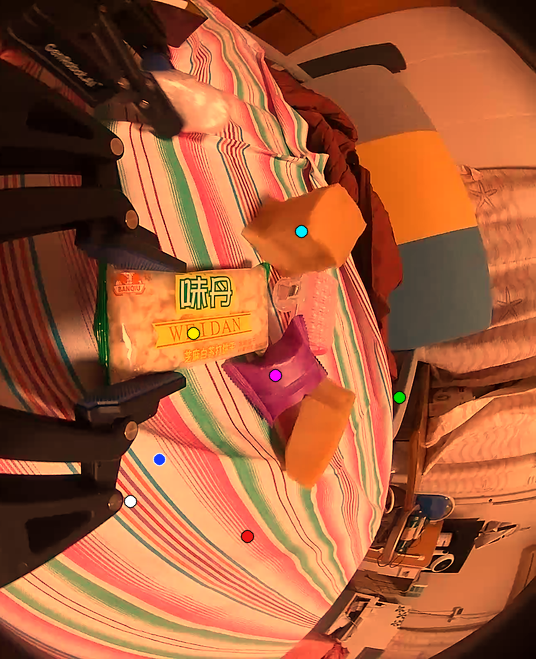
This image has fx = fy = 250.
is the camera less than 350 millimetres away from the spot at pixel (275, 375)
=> yes
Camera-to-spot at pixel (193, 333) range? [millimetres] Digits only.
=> 116
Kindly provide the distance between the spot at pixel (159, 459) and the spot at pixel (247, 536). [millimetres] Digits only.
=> 108
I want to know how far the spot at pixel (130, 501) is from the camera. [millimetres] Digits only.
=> 95
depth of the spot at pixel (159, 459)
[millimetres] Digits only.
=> 112
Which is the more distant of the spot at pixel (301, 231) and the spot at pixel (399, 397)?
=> spot at pixel (399, 397)
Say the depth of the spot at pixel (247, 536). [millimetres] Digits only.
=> 144
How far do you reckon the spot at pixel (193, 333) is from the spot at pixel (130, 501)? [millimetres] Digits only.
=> 95
